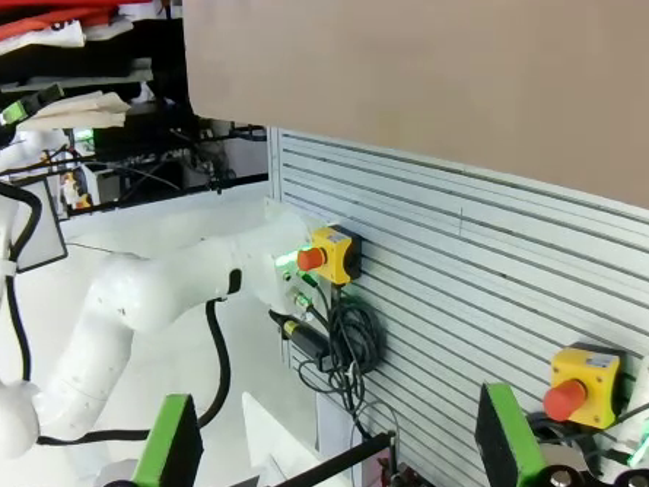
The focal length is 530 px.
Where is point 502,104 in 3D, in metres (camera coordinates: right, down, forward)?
(0.158, -0.124, 0.444)

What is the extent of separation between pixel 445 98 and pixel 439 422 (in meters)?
0.552

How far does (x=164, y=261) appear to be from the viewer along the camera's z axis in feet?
2.873

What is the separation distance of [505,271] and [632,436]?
0.870ft

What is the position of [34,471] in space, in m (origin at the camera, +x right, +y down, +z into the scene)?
(-0.729, 0.570, 1.104)

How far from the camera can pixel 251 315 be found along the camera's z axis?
4.362ft

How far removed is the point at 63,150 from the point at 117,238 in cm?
219.5

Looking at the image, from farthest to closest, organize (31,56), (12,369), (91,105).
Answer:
(91,105), (31,56), (12,369)

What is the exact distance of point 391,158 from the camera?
79.0 centimetres

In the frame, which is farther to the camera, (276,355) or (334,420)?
(276,355)

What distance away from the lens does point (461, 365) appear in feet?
2.499

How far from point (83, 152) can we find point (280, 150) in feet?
7.577

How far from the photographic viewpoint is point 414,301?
32.34 inches

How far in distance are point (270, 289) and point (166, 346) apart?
44.2cm

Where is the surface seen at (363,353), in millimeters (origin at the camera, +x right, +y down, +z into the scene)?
(69, 194, 921)

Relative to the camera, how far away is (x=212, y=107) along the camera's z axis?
94.5 cm

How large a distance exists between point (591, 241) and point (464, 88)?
0.751 feet

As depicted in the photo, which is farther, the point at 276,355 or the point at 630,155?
the point at 276,355

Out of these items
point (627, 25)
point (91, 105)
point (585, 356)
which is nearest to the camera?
point (627, 25)

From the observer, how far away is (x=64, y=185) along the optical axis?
3.465 metres

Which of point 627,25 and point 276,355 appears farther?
point 276,355

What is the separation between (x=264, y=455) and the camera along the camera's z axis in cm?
121.9

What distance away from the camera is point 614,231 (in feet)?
1.681
